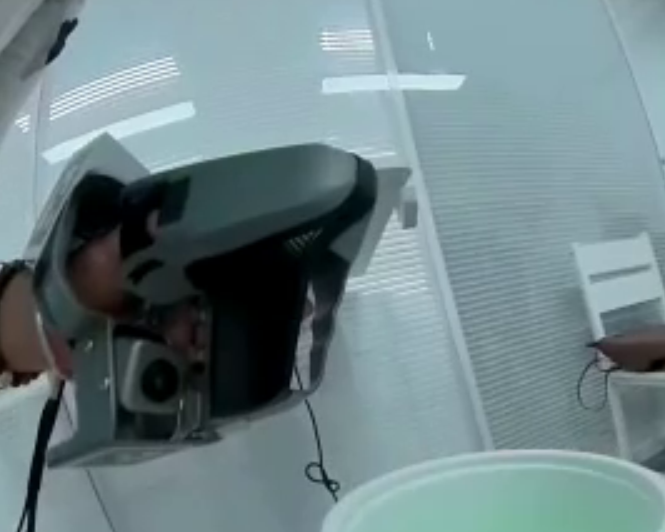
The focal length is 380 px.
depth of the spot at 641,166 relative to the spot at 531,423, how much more Close to 25.5 centimetres.
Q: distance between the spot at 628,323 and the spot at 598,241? Roughly 32.1 centimetres in a straight line.
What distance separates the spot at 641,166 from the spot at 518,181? Around 62.3 centimetres.
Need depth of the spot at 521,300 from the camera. 106.6 centimetres, roughly.
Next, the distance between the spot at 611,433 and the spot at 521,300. It comes to 59.8 centimetres.
